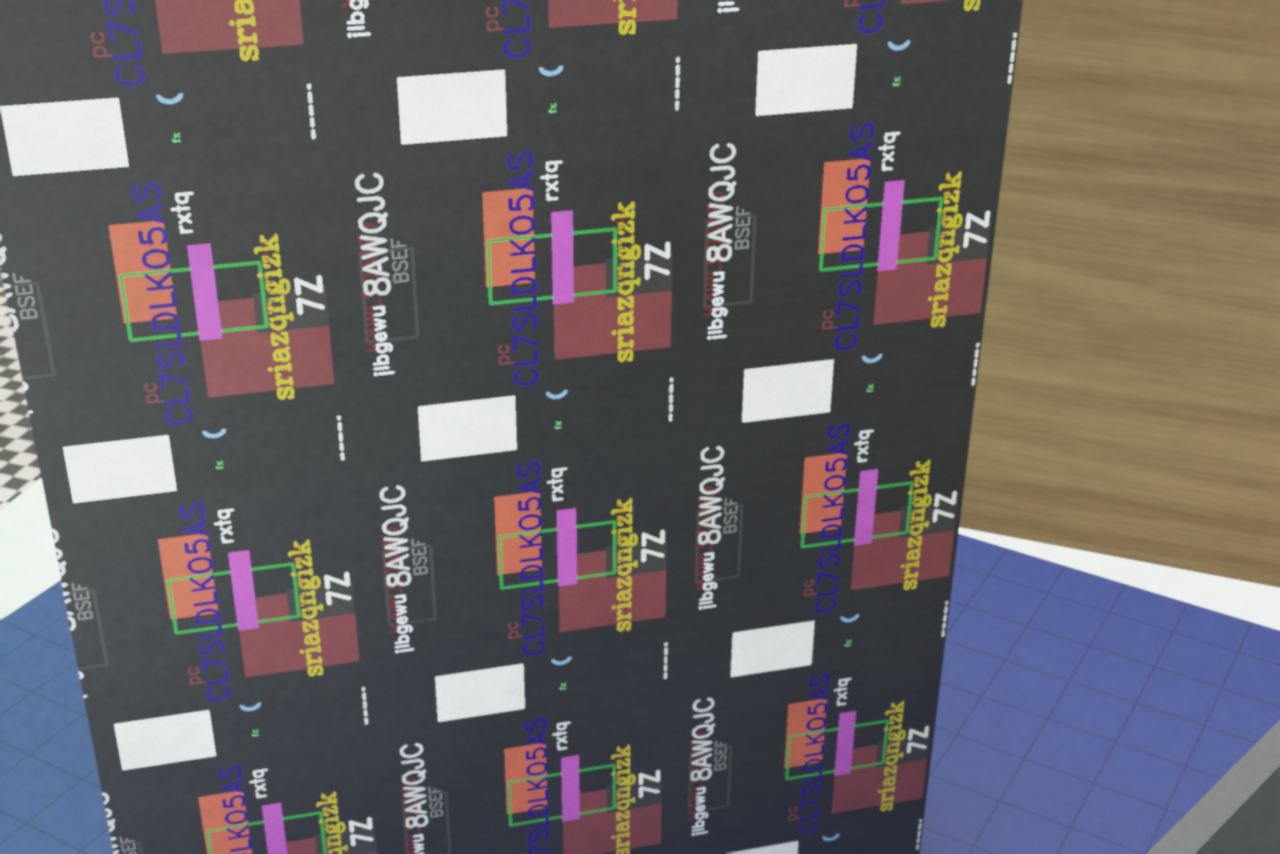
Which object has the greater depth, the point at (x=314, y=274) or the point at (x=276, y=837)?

Seen from the camera, of the point at (x=314, y=274) and the point at (x=276, y=837) the further one is the point at (x=276, y=837).

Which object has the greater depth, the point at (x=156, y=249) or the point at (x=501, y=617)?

Seen from the camera, of the point at (x=156, y=249) and the point at (x=501, y=617) the further one is the point at (x=501, y=617).

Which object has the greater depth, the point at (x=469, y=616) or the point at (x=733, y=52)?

Seen from the camera, of the point at (x=469, y=616) and the point at (x=733, y=52) the further one is the point at (x=469, y=616).

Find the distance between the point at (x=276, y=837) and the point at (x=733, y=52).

The distance separating the point at (x=276, y=837) and the point at (x=733, y=52) is roughly 0.208 m.

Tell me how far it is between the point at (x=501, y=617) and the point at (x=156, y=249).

As the crow flies, the point at (x=501, y=617) to the point at (x=156, y=249) is 0.115 m.

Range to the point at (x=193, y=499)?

In camera coordinates, the point at (x=193, y=499) has a depth of 0.355 m.

